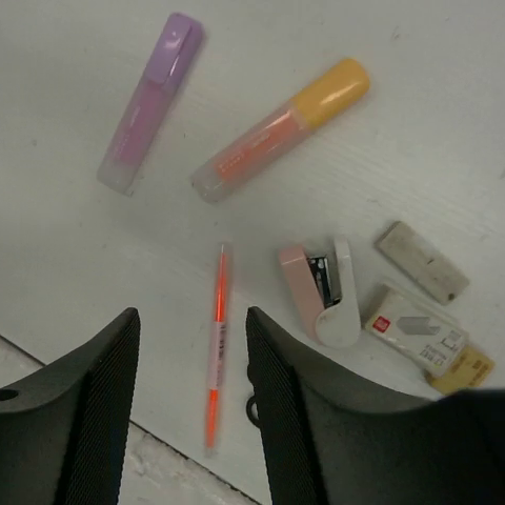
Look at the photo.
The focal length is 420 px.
How wide must the gripper open to fit around the grey-white eraser at x=406, y=249?
about 0.9 in
The grey-white eraser at x=406, y=249: how long?
about 2.2 in
What depth does the camera see the lilac highlighter at x=178, y=44 at?
about 9.9 in
